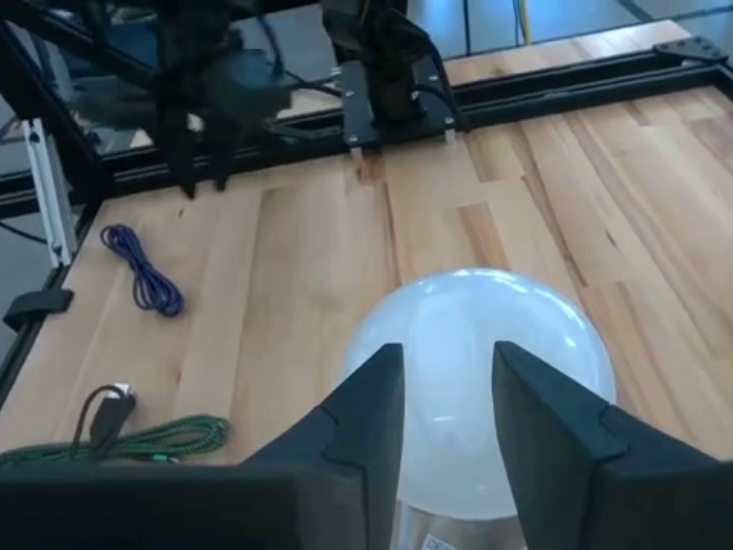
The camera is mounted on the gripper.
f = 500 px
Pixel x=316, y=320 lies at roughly 41.2 cm from the camera.
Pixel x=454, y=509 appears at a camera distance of 14.0 cm.
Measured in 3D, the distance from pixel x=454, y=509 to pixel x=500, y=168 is 41.7 cm.
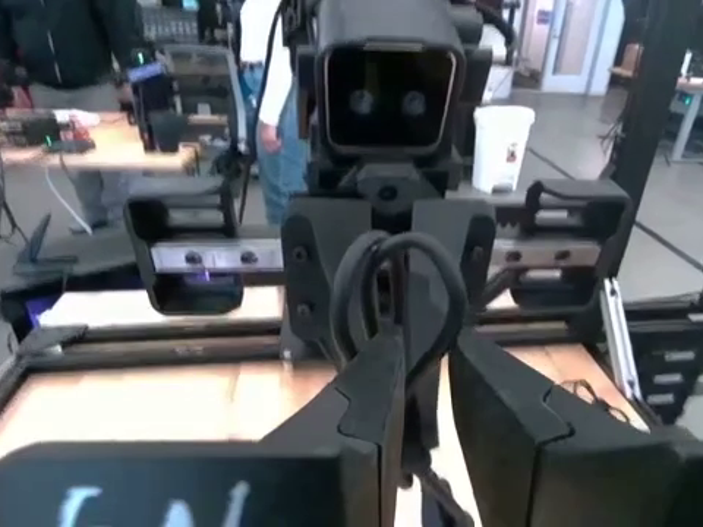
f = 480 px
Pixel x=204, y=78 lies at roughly 217.9 cm from the camera.
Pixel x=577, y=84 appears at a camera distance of 510.6 cm.
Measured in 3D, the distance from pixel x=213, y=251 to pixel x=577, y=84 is 590.8 cm.
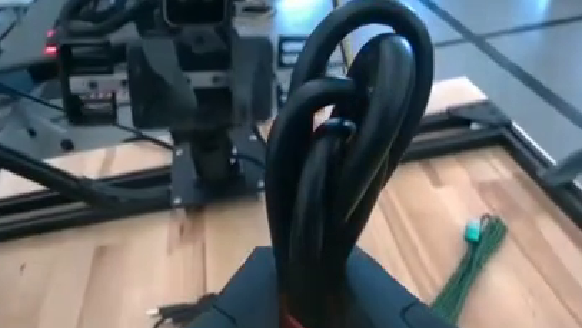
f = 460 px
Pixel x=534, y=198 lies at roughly 53.0 cm from the camera.
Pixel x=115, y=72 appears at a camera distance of 30.2 cm.
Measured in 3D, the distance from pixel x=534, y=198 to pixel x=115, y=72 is 45.7 cm.
